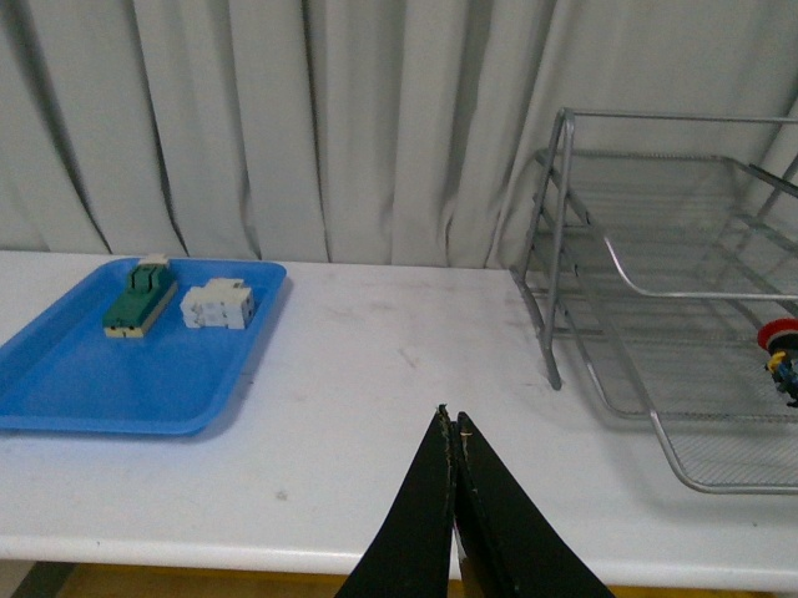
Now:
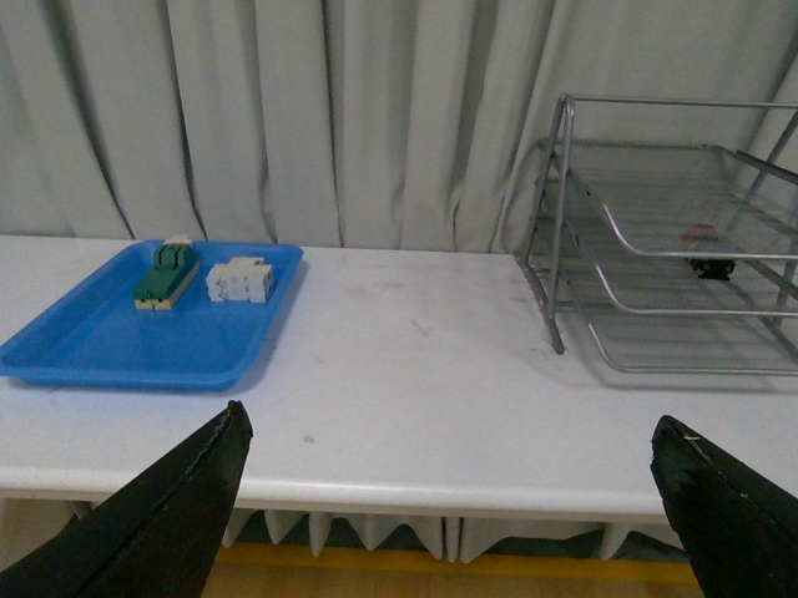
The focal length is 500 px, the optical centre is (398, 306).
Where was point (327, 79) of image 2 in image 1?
[308, 87]
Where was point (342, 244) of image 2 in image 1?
[329, 259]
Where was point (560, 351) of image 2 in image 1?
[557, 387]
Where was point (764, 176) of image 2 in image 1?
[779, 194]
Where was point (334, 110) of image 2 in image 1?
[317, 120]
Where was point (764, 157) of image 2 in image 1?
[780, 173]
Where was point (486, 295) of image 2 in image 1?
[480, 319]
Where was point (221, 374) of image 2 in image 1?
[188, 421]
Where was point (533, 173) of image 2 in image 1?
[530, 186]
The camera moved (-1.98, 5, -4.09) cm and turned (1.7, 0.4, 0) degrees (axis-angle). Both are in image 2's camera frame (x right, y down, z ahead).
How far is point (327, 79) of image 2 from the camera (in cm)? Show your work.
Same point in image 1: (308, 87)
Lens distortion: small
Corrected for the turn = (308, 87) rotated by (-1.7, -0.4, 0) degrees = (306, 104)
Shift in y = 104 - 79 = 25 px
Pixels from centre = 104 - 306 = -202 px
Depth = (focal length × move down - pixels from centre × move ahead) / shift = (500 × 5 - (-202) × (-4.09)) / 25 = (2500 - 826.18) / 25 = 1673.82 / 25 = 67.0 cm
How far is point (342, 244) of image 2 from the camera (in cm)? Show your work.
Same point in image 1: (329, 259)
Lens distortion: small
Corrected for the turn = (329, 259) rotated by (-1.7, -0.4, 0) degrees = (326, 274)
Shift in y = 274 - 244 = 30 px
Pixels from centre = 274 - 306 = -32 px
Depth = (focal length × move down - pixels from centre × move ahead) / shift = (500 × 5 - (-32) × (-4.09)) / 30 = (2500 - 130.88) / 30 = 2369.12 / 30 = 79.0 cm
